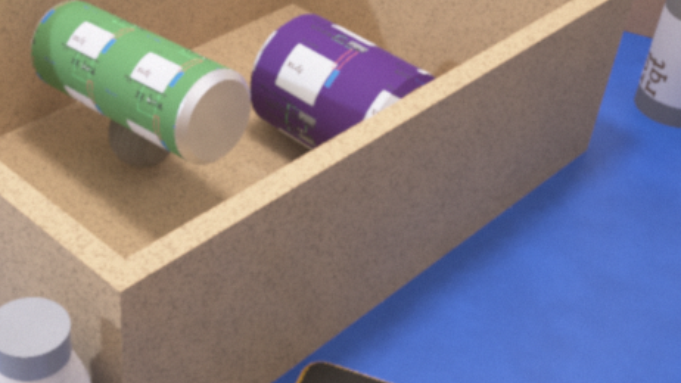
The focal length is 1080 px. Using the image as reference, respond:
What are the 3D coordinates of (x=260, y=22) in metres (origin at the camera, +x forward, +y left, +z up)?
(0.784, 0.059, 0.123)

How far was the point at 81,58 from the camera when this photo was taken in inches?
22.81

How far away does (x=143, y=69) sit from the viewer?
55.5 centimetres

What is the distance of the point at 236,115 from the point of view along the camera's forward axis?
1.852 feet

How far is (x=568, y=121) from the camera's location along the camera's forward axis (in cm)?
65.4

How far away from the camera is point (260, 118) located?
2.263 ft

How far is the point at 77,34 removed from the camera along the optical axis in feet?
1.924

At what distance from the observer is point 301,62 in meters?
0.627

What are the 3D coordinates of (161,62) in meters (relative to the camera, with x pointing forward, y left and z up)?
(0.554, 0.093, 0.067)

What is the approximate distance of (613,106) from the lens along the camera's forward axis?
0.748m

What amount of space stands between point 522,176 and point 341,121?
114mm
